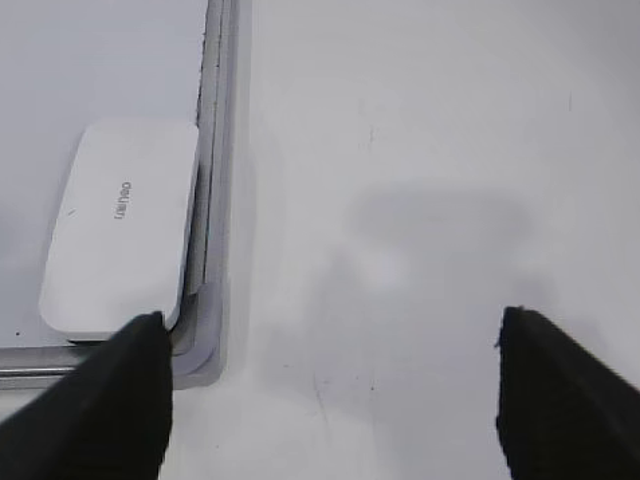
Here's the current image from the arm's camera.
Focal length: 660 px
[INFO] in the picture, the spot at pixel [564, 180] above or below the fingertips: above
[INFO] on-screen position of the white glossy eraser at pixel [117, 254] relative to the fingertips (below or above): above
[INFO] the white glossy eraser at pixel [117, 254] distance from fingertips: 216 mm
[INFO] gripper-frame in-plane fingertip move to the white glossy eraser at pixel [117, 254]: left: 98 mm, then down: 72 mm
